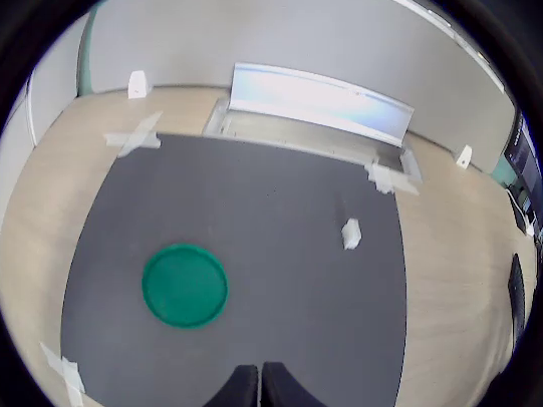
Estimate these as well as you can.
What's the z-distance of point (409,397) from the camera? A rough figure will do.
approx. 20 cm
Give me the depth of point (412,266). A rough figure will do.
approx. 30 cm
How far are point (376,51) and the terminal at pixel (350,234) from each other? A rough figure will do.
approx. 29 cm
The lid at pixel (183,285) — depth? A rough figure will do.
approx. 25 cm
What is the true 3D distance from the lid at pixel (183,285) to point (108,267)? A rough figure will do.
approx. 9 cm
